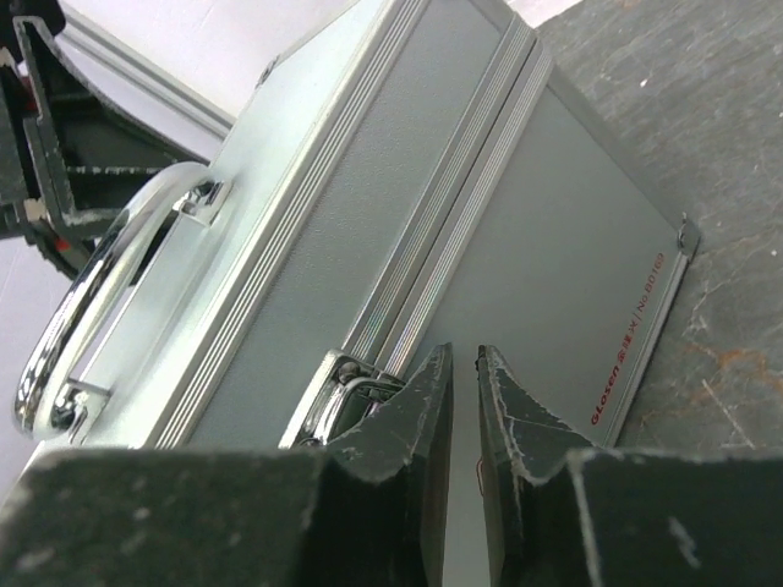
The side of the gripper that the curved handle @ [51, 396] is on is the left.
